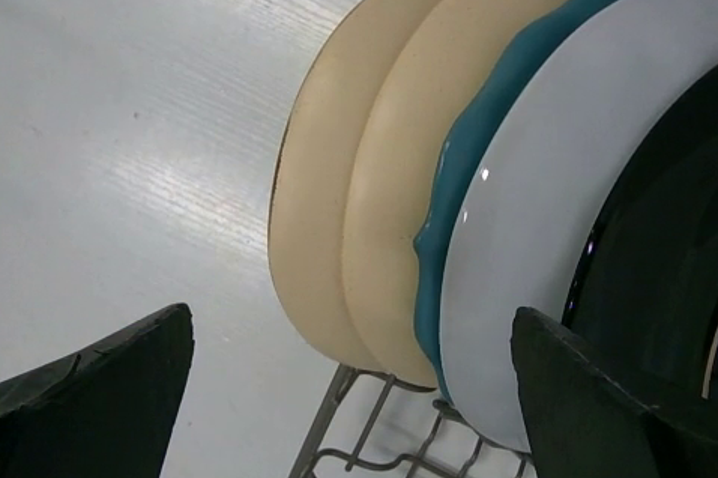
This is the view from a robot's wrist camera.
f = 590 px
Distance from the jaw tips to the dark plate @ (705, 289) along the approach axis (cm)? Leave out the unit. -> 3.6
Quick one: is the dark plate @ (705, 289) leftward of the tool tip? -> no
What forward advance puts the fingertips level with the teal plate @ (533, 44) (cm)? Leave out the unit. -> 9.8
Left or right of the gripper: the teal plate @ (533, 44)? -> right
